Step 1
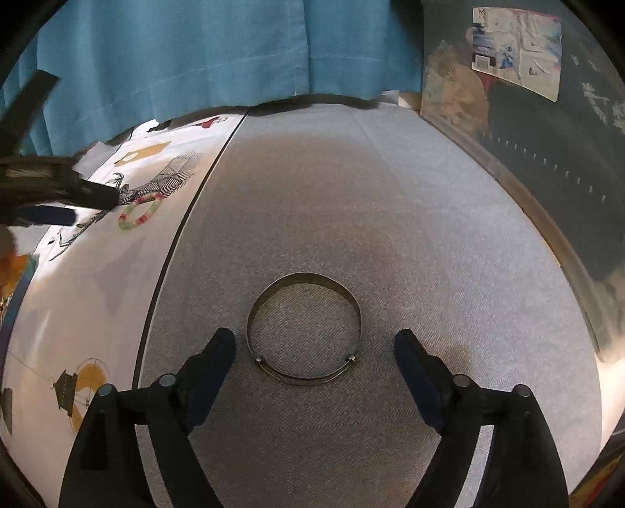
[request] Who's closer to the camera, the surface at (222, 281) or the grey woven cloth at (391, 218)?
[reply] The surface at (222, 281).
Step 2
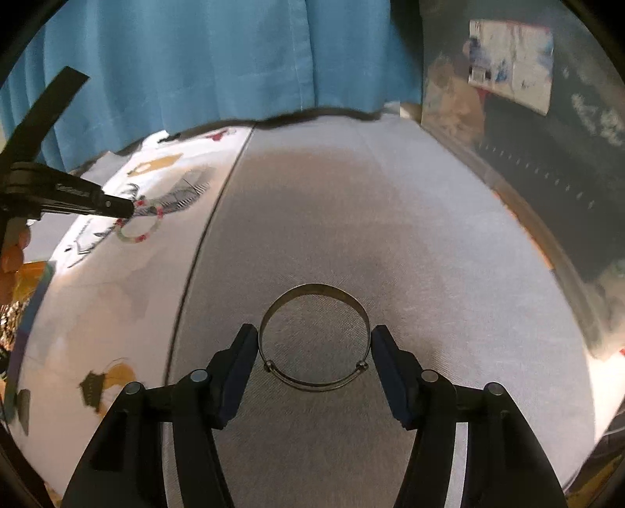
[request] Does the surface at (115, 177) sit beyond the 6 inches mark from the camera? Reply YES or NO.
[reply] YES.
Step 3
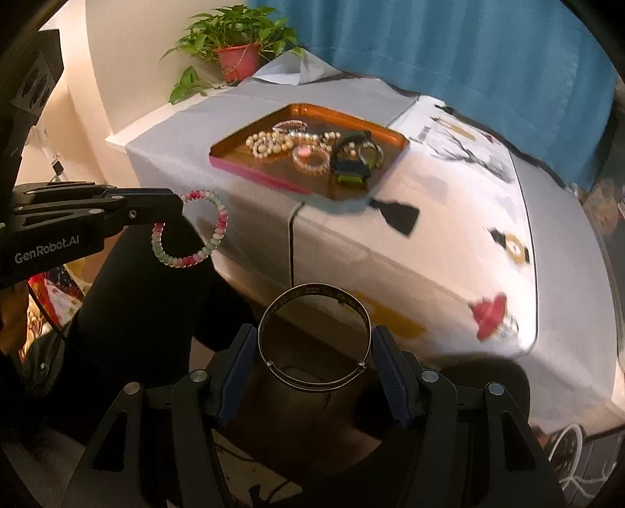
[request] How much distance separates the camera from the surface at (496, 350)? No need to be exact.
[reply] 8 inches.
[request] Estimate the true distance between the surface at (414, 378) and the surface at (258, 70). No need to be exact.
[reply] 33 inches.
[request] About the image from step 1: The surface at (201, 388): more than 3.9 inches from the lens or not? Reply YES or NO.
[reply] NO.
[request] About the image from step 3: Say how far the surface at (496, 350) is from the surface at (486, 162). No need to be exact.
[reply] 16 inches.
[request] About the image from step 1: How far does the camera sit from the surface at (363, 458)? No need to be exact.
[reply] 3 inches.
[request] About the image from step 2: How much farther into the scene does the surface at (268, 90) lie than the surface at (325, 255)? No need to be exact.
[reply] 6 inches.
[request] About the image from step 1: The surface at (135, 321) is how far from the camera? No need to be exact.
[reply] 5 inches.
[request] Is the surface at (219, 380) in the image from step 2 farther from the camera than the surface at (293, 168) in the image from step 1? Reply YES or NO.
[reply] NO.
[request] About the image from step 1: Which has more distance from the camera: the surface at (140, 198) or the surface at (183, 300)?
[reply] The surface at (140, 198).
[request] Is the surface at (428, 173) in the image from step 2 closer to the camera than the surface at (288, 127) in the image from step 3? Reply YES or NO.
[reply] YES.
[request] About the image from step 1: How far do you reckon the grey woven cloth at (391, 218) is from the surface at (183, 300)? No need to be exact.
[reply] 6 inches.
